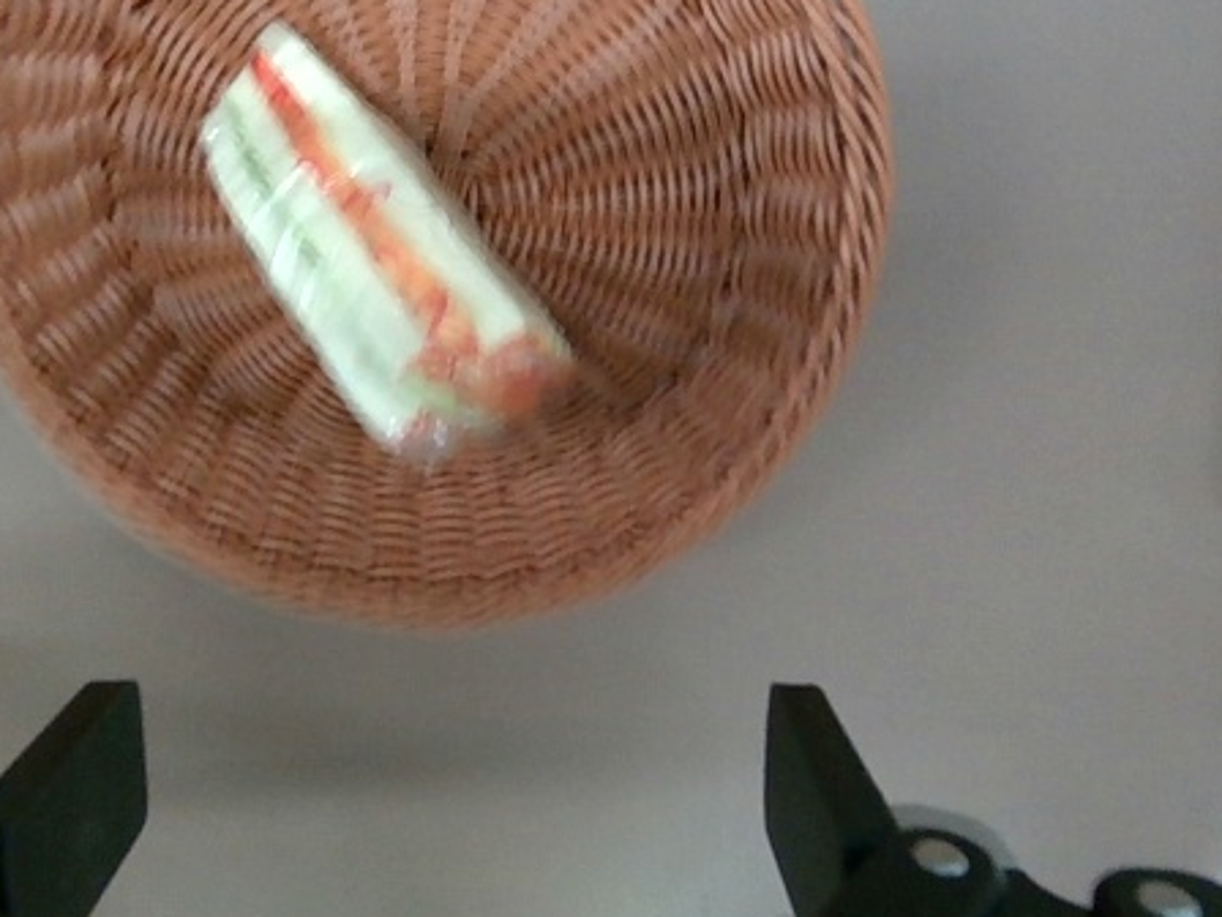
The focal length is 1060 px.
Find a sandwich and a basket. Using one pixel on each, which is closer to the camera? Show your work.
Sandwich: pixel (385, 274), depth ≈ 27.6 cm
Basket: pixel (754, 17), depth ≈ 32.6 cm
Comparison: 27.6 < 32.6
Answer: sandwich
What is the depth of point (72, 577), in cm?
43.4
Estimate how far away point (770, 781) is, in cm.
14.4
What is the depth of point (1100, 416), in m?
0.401
